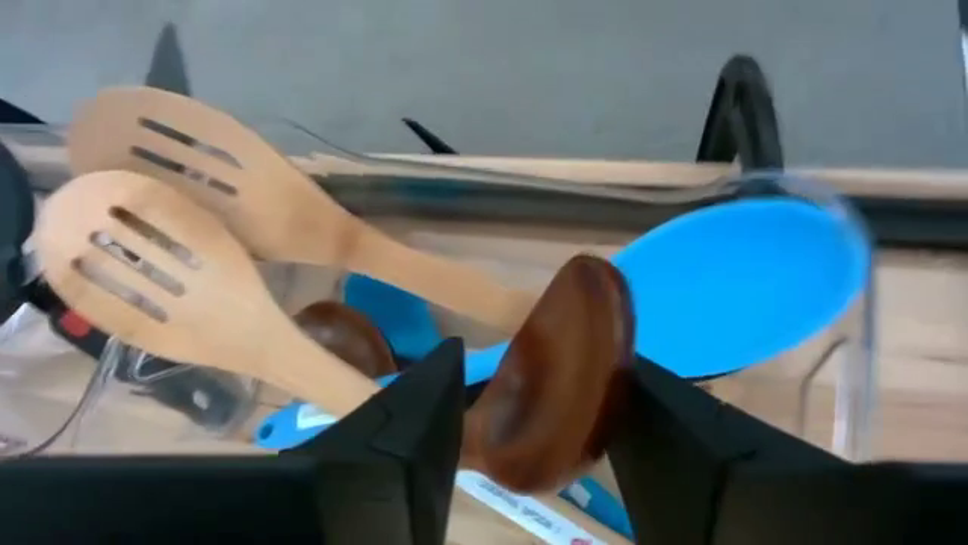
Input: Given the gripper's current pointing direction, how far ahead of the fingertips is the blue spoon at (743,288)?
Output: 1.9 inches
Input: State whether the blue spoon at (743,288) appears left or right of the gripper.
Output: right
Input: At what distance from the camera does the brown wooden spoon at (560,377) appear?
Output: 3.6 inches
